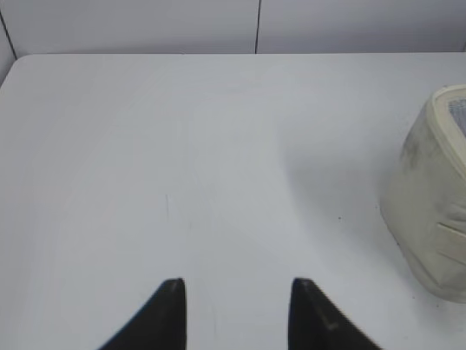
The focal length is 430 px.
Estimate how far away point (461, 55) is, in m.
0.716
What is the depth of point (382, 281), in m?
0.415
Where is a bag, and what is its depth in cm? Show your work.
Position in the image: (442, 204)
Edge pixels: (442, 89), (442, 297)
Size in the image = 297 - 89 = 208 px
Actual size: about 18.8 cm
Distance = focal length * actual size / size in the image = 430 * 18.8 / 208 = 38.9 cm
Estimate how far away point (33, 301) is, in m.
0.391
